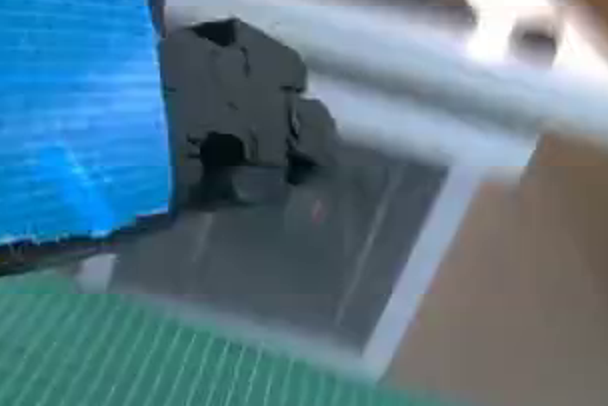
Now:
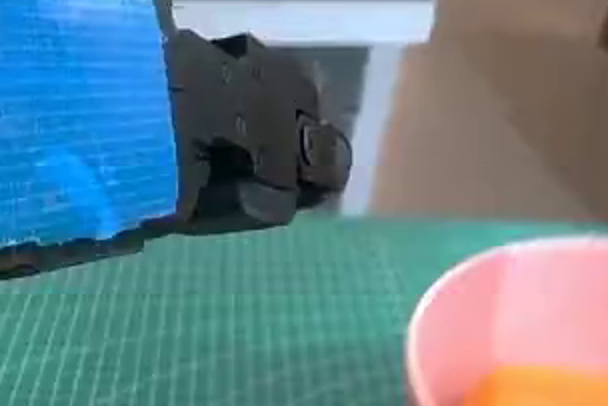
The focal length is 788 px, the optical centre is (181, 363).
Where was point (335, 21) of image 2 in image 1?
[428, 130]
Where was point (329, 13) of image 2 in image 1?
[424, 121]
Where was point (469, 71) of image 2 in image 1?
[547, 191]
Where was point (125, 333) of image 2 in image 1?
out of view
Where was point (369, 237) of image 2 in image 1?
out of view
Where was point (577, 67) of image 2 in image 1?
out of view
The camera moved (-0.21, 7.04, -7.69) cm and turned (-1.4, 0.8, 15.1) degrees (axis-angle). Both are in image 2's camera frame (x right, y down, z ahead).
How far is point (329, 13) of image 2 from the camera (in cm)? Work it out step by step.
Match in image 1: (424, 121)
Lens distortion: small
With the camera's turn undone = (424, 121) rotated by (1.4, -0.8, -15.1) degrees = (340, 47)
Disparity in y = 47 - 13 = 34 px
Pixels from centre = 47 - 363 = -316 px
Depth = (focal length * move down - pixels from centre * move ahead) / disparity = (788 * 7.04 - (-316) * (-7.69)) / 34 = (5547.52 - 2430.04) / 34 = 3117.48 / 34 = 91.7 cm
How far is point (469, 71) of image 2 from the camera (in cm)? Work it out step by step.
Match in image 1: (547, 191)
Lens distortion: small
With the camera's turn undone = (547, 191) rotated by (1.4, -0.8, -15.1) degrees = (476, 84)
Disparity in y = 84 - 71 = 13 px
Pixels from centre = 84 - 363 = -279 px
Depth = (focal length * move down - pixels from centre * move ahead) / disparity = (788 * 7.04 - (-279) * (-7.69)) / 13 = (5547.52 - 2145.51) / 13 = 3402.01 / 13 = 261.7 cm
